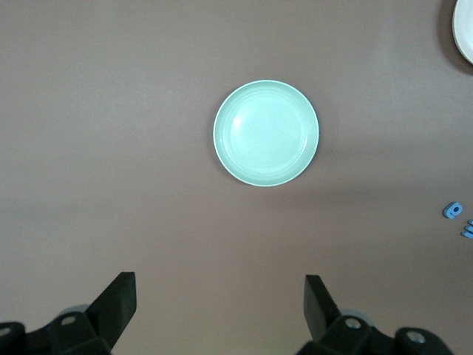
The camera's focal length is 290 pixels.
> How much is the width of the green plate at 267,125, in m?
The real width of the green plate at 267,125 is roughly 0.198 m.
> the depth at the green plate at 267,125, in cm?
The green plate at 267,125 lies at roughly 55.9 cm from the camera.
